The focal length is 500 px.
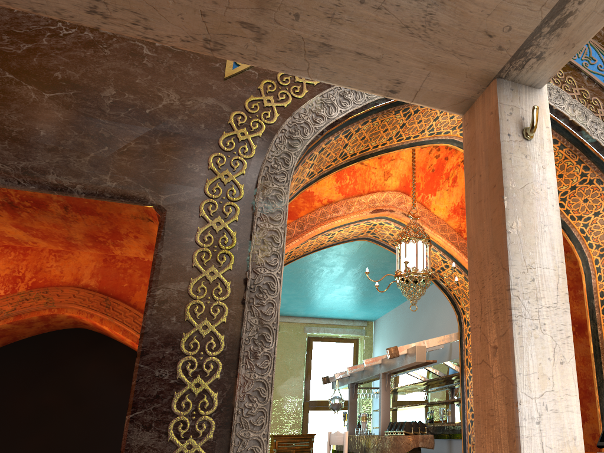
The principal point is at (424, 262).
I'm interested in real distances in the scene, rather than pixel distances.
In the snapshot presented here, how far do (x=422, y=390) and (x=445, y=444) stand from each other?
147 centimetres

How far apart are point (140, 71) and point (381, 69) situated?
8.48ft

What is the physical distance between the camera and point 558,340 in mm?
1490

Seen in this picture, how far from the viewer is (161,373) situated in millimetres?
2928

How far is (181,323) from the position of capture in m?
3.05

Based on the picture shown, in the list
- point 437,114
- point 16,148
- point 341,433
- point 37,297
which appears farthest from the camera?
point 341,433

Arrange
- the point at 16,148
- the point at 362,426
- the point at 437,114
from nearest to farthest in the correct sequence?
1. the point at 16,148
2. the point at 437,114
3. the point at 362,426

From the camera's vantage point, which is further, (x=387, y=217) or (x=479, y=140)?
(x=387, y=217)

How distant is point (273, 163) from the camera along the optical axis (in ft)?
11.4

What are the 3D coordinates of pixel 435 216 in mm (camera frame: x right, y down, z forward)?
(171, -714, 7746)

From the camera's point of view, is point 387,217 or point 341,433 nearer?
point 387,217

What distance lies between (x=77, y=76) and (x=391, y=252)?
18.9 ft

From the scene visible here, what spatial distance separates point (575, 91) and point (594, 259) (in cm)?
187

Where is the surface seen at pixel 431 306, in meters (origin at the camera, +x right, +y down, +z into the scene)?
(0.21, 0.99, 11.34)

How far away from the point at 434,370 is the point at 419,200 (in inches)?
175

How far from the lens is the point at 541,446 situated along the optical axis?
1.36 metres

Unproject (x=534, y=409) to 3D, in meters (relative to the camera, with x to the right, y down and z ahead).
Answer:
(0.32, 0.41, 1.39)

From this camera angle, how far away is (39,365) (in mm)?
5972

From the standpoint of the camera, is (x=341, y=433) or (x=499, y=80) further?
(x=341, y=433)

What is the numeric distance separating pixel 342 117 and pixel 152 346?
2114 mm

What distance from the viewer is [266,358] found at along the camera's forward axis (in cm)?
310

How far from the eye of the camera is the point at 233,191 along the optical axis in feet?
11.2

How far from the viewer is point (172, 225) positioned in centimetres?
319
